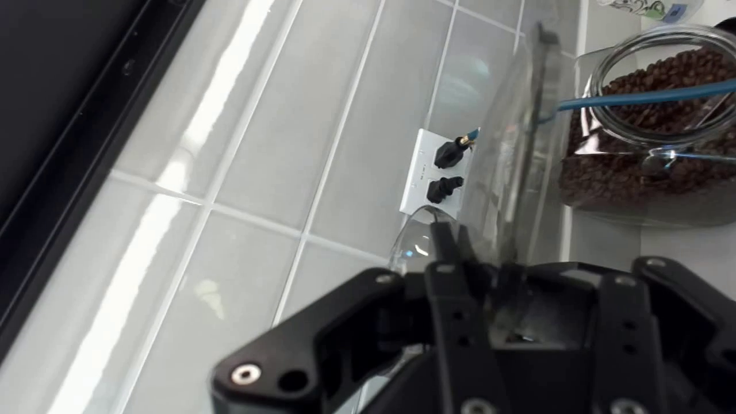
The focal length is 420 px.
> Range to point x=390, y=280?
11.9 centimetres.
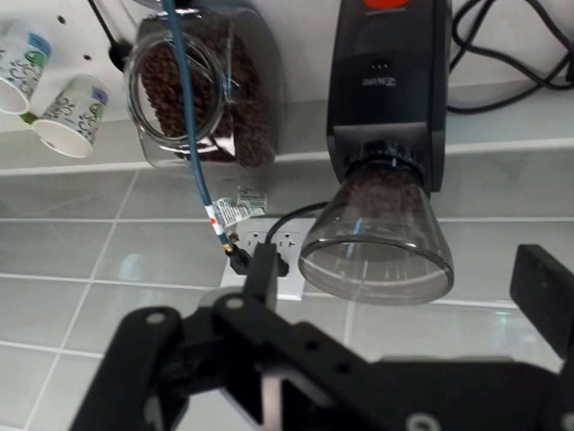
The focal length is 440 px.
> Range to point x=114, y=84?
74.7 centimetres.
